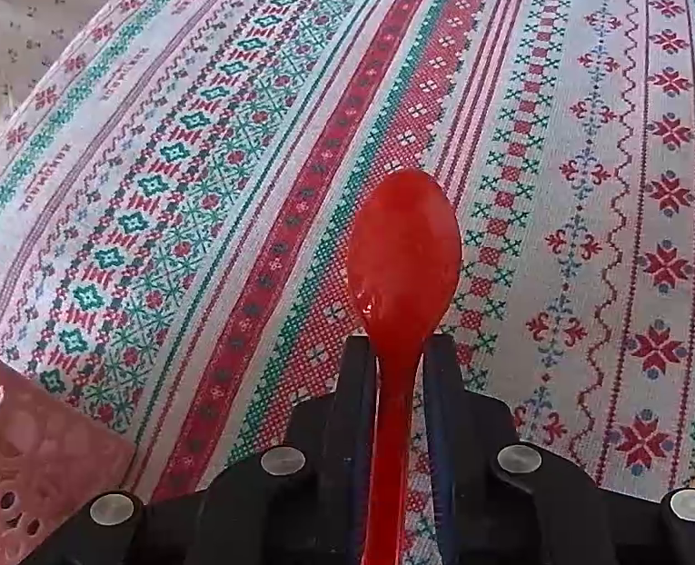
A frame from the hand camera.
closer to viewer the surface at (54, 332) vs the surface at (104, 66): The surface at (54, 332)
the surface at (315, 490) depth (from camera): 3.2 in
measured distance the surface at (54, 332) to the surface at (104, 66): 6.2 in
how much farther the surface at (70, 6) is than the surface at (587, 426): 13.3 in
